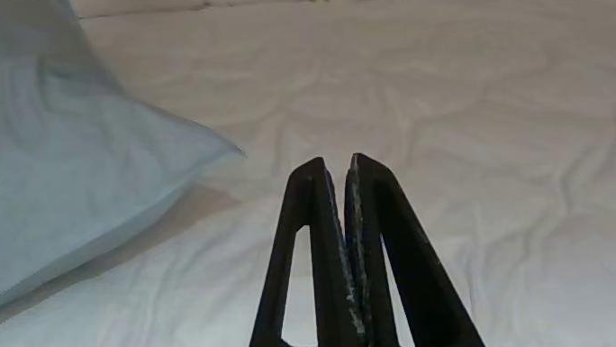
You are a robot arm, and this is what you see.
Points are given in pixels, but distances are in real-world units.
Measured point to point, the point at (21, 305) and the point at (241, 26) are 72.3 centimetres apart.
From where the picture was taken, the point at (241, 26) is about 110.4 centimetres away.
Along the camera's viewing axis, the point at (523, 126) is 78.6 centimetres out.
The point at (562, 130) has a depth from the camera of 77.9 centimetres.
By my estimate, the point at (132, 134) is 50.7 centimetres from the camera.
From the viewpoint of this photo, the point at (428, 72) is 93.8 centimetres away.
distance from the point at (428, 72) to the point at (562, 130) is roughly 23.9 centimetres
